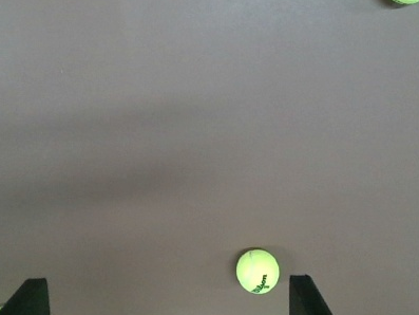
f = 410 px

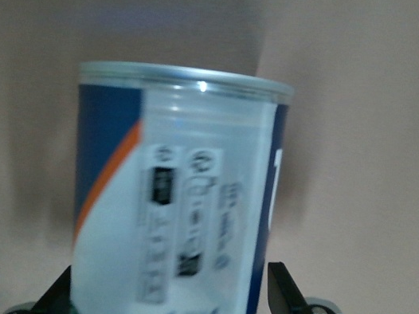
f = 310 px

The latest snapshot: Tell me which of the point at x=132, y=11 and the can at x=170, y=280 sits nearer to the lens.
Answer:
Weighing the point at x=132, y=11 against the can at x=170, y=280 for camera distance, the nearer is the can at x=170, y=280.
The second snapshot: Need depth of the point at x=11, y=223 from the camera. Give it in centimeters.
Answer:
Along the camera's viewing axis, the point at x=11, y=223 is 16.1 cm out.
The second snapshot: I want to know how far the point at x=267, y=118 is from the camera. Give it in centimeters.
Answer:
Along the camera's viewing axis, the point at x=267, y=118 is 10.6 cm out.
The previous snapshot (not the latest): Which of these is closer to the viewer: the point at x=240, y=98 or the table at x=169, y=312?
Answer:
Between the point at x=240, y=98 and the table at x=169, y=312, the one that comes first in depth is the point at x=240, y=98.
